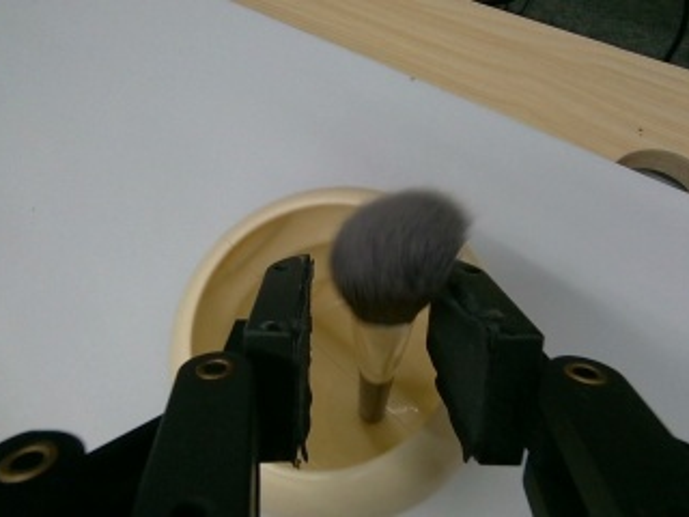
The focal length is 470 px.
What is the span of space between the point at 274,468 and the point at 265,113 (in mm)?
238

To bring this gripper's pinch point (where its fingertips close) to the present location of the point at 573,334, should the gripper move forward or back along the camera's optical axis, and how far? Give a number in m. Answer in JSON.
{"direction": "forward", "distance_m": 0.101}

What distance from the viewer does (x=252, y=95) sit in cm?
31.1

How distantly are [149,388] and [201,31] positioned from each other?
0.868 ft

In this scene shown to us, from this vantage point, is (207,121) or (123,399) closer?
(123,399)

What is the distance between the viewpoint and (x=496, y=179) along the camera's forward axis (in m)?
0.25

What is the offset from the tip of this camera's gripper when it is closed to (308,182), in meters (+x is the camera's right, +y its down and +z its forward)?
(-0.025, -0.051, 0.161)

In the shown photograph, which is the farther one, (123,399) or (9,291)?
(9,291)

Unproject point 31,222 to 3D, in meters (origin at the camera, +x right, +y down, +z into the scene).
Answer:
(-0.208, -0.024, 0.301)

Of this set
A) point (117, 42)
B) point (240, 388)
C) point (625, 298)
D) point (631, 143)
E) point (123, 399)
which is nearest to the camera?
point (240, 388)

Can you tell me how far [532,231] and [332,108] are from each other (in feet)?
0.46

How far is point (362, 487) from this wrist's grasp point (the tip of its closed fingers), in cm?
5.1

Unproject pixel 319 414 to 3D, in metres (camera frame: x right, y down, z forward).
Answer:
(-0.012, 0.072, 0.215)

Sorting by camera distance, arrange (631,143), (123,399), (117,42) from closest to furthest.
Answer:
(123,399) → (631,143) → (117,42)

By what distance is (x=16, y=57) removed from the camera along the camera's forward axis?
378 millimetres

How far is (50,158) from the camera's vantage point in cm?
32.3

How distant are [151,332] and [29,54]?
29.2 cm

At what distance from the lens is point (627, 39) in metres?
1.10

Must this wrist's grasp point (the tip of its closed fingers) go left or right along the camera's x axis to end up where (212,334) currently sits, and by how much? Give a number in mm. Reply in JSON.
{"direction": "left", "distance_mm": 47}

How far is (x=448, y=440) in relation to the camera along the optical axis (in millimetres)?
117

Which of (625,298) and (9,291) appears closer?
(625,298)

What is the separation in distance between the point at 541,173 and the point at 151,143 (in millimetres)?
244

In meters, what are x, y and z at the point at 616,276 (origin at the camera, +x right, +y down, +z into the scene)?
(0.126, 0.009, 0.221)

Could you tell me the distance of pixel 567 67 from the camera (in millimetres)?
302

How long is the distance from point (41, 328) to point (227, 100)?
0.18 meters

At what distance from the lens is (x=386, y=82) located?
29.5cm

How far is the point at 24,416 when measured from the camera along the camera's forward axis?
0.800 feet
